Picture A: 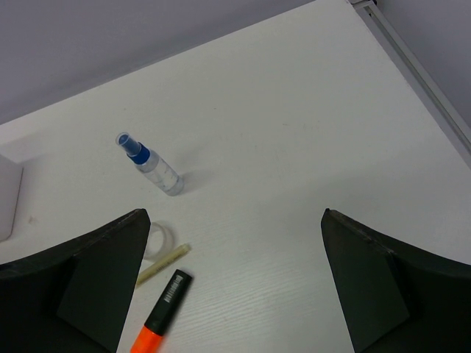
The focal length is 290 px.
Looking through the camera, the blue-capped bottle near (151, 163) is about 13.7 inches away.
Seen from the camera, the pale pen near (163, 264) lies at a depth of 14.6 inches.
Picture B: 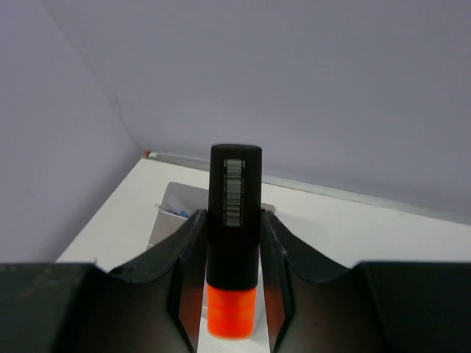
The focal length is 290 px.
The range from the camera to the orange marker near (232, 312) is 5.4 inches.
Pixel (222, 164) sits 5.2 inches from the camera.
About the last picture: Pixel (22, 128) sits 20.7 inches from the camera.
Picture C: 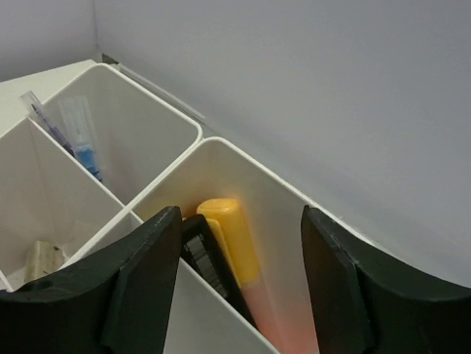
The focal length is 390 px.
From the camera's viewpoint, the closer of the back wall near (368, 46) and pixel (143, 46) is the back wall near (368, 46).
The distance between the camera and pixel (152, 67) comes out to 19.2 inches.
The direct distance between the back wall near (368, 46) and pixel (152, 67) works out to 11.7 inches.
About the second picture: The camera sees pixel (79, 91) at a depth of 23.6 inches.
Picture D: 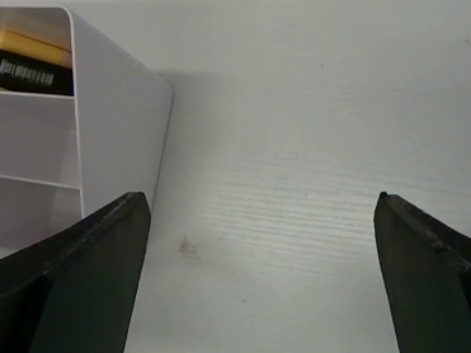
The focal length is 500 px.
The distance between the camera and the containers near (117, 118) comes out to 12.9 inches.
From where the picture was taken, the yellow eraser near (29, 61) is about 13.0 inches away.
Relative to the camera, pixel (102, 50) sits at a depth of 12.0 inches.
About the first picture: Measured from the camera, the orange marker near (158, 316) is 13.2 inches away.
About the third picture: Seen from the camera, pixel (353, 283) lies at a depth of 3.2 inches.
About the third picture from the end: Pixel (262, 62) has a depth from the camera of 16.3 inches.
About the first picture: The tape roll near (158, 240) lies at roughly 15.5 inches from the camera.
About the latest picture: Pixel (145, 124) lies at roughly 14.3 inches from the camera.
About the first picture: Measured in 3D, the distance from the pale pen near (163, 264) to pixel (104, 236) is 11.3 inches.
